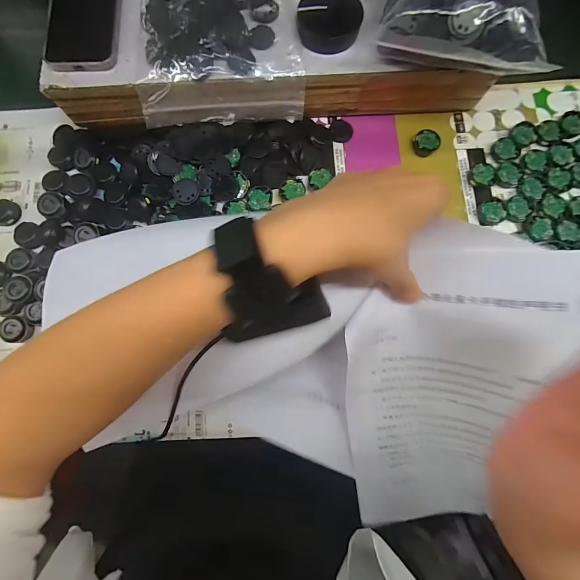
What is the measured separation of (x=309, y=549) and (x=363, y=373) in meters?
0.20

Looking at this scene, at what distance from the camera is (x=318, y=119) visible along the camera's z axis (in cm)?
38.2

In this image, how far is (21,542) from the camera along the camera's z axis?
0.15 meters

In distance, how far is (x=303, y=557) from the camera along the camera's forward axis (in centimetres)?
33.5

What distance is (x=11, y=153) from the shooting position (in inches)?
13.67

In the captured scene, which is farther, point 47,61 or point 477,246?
point 47,61

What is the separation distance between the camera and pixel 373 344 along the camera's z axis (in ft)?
0.92

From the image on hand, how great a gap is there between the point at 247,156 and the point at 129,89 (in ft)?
0.47

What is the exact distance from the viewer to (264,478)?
0.36 metres

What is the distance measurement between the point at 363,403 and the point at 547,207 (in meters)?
0.31

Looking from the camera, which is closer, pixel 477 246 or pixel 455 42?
pixel 477 246

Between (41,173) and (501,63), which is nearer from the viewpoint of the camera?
(501,63)

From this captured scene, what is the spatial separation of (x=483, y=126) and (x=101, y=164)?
468 mm

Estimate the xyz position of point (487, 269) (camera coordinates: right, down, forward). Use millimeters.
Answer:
(138, -16, 233)

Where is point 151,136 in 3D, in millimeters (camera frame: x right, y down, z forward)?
(-165, -182, 345)

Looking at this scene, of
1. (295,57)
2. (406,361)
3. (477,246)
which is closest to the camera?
(477,246)

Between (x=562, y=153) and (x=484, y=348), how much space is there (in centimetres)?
29.5

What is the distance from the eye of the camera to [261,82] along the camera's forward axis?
1.038 feet

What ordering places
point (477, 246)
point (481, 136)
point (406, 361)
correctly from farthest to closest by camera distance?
point (481, 136) → point (406, 361) → point (477, 246)

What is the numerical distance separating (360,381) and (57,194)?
0.38 meters

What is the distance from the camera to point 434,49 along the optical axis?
0.944 ft

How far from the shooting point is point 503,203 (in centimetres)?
37.4

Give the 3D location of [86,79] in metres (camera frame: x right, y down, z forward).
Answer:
(-0.215, -0.223, 0.300)
